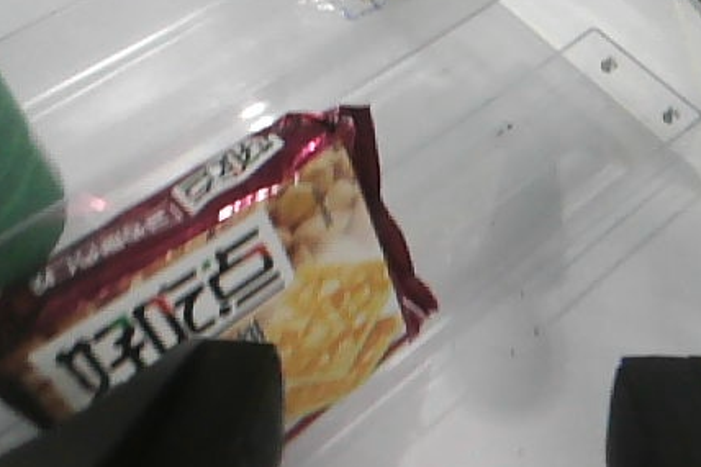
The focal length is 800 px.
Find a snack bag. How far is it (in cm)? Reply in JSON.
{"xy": [275, 244], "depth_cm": 27.1}
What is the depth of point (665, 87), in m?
0.456
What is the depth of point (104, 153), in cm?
42.0
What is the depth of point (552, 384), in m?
0.363
